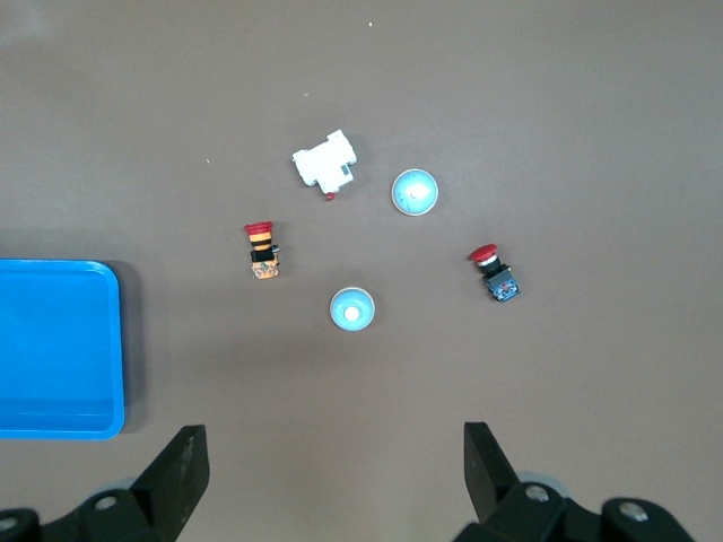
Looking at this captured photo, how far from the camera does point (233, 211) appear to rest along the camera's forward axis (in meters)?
0.624

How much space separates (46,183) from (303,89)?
15.48 inches

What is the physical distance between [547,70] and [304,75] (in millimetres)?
334

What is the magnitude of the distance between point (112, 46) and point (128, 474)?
63.2 centimetres

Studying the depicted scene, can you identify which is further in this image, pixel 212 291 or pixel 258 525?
pixel 258 525

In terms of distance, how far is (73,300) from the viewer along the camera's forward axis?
0.640 metres

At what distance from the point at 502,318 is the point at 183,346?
1.549 feet

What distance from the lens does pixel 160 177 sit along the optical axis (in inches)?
24.40

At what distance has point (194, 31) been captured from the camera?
59.5 centimetres

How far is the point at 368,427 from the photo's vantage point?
66.0 cm

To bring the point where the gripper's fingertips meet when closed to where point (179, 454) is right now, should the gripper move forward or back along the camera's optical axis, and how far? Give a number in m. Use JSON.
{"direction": "back", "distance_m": 0.035}

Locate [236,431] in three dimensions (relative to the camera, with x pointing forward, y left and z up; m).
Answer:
(0.663, 0.194, -0.243)

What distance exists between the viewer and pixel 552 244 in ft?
2.047

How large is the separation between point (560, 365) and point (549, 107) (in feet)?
1.214

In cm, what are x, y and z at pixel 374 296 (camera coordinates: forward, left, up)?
(63.7, -1.5, -3.4)

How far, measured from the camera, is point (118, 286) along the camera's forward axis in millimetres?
639

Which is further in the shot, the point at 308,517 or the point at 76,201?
the point at 308,517

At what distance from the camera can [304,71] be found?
0.600 meters

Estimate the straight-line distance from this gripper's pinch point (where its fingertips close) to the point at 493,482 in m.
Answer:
0.067

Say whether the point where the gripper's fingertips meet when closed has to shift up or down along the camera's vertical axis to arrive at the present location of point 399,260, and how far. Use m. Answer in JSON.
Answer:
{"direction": "up", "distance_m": 0.078}

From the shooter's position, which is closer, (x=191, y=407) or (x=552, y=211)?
(x=552, y=211)

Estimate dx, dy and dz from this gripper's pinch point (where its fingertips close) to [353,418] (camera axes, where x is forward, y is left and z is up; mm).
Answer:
(495, 6, -160)

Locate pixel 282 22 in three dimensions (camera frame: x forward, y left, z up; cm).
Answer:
(59.3, 11.1, 34.3)

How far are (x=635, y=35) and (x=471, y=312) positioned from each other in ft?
1.438

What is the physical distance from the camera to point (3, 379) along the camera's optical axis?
2.155 feet
